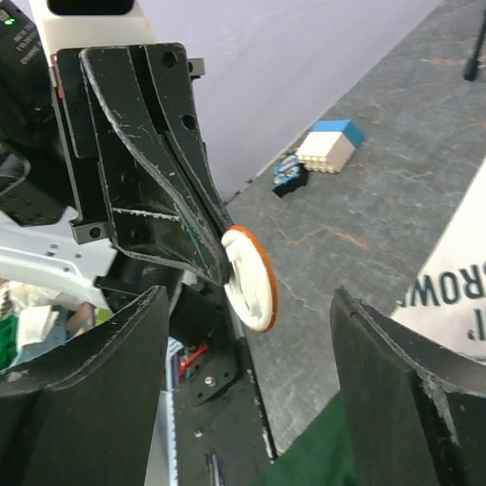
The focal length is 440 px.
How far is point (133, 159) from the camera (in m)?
0.22
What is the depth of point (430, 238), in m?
0.39
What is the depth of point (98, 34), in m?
0.21
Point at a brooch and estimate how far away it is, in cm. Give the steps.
Position in the image: (247, 276)
Endpoints: (239, 226), (260, 331)
Size in pixels = √((260 - 239)² + (331 - 226)²) = 107 px
Physical size ≈ 4.1 cm
Distance = focal length × physical size / size in pixels = 440 × 4.1 / 107 = 16.9 cm
